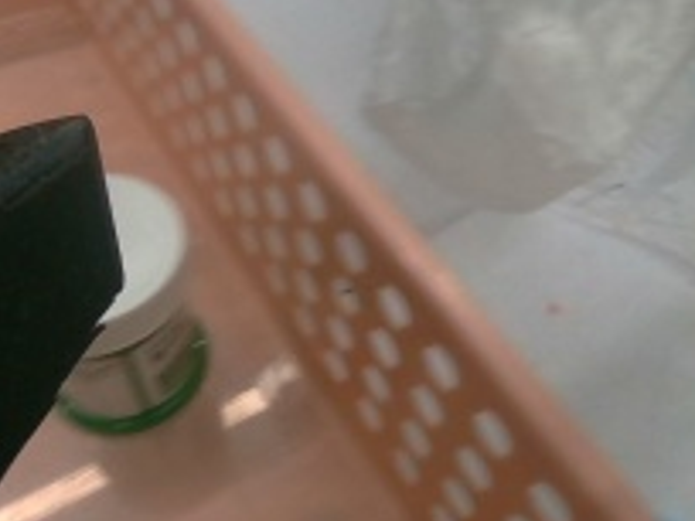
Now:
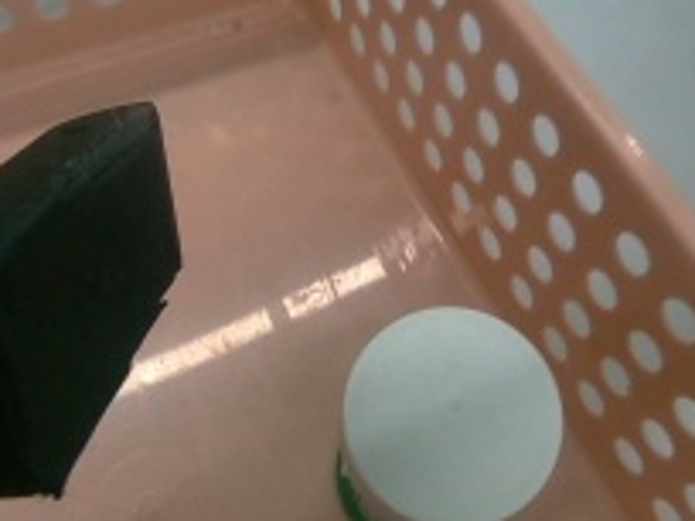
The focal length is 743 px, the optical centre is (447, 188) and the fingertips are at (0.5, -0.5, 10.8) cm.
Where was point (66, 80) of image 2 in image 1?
out of view
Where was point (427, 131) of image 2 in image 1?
[163, 105]
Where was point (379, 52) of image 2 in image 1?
[127, 48]
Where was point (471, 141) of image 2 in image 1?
[193, 114]
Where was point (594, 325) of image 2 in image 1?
[286, 243]
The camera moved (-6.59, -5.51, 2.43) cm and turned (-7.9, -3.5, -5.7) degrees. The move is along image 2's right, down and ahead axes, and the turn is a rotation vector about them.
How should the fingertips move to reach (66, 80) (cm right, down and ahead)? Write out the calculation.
Match in image 1: out of view, so can't triangulate
Depth by eye ≈ 21.8 cm
Right of the camera = (x - centre x) · depth / focal length = (66 - 447) · 21.8 / 743 = -11.2 cm
Down from the camera = (y - centre y) · depth / focal length = (80 - 188) · 21.8 / 743 = -3.2 cm
From the fingertips = (right, down, depth) - fingertips = (-11.2, -3.2, 21.8) - (0.5, -0.5, 10.8) = (-11.7, -2.7, 11.0) cm
Between the fingers? no
